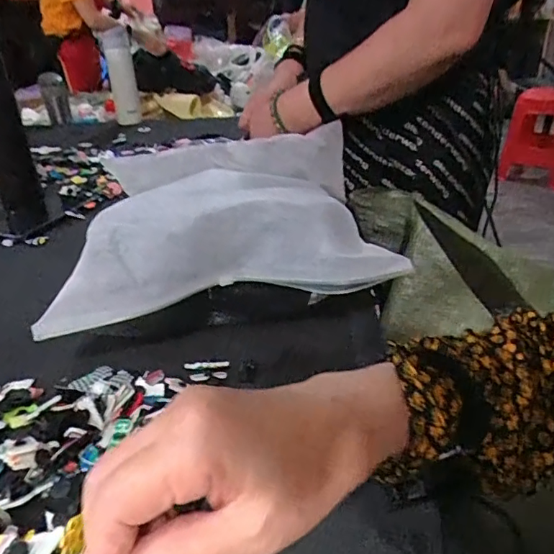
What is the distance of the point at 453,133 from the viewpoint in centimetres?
73.5

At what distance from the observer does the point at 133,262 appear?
0.411 meters

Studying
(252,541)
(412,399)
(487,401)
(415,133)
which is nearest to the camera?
(252,541)

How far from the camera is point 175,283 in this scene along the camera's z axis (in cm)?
42.2

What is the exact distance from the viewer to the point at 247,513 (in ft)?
0.597

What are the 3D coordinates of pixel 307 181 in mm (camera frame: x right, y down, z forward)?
(40, -124, 653)

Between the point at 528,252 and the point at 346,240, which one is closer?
the point at 346,240

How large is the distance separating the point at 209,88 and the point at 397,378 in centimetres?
189.7

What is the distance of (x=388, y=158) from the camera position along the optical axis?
76.7cm

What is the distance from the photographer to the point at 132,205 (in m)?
0.468

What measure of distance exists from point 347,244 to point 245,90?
5.880ft

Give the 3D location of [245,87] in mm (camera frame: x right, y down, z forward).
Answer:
(-128, -776, 2060)

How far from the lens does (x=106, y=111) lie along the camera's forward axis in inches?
65.05

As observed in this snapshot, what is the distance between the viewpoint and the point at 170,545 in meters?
0.180

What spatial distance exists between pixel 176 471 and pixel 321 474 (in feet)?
0.182

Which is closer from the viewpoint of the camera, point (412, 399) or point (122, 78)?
point (412, 399)

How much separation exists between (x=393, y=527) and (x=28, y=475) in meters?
0.249

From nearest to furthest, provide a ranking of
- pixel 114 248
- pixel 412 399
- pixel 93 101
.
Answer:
pixel 412 399
pixel 114 248
pixel 93 101

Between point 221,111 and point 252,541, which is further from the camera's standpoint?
point 221,111

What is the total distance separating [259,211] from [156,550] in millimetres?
286

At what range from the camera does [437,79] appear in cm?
62.6

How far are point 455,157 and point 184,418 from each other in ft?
2.271

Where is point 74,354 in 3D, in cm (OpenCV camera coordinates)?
(-19.3, 7.4, 48.0)
